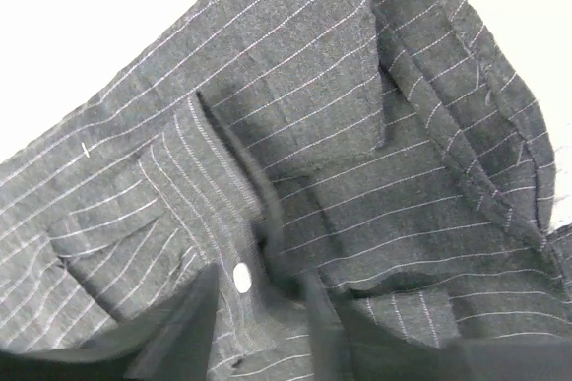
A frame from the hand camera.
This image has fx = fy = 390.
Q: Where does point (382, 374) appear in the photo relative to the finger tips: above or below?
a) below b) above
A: a
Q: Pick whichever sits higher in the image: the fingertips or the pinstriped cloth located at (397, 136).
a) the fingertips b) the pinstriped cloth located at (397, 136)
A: b
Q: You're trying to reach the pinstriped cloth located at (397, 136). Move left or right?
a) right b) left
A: a
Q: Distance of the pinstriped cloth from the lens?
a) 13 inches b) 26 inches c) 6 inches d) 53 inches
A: c
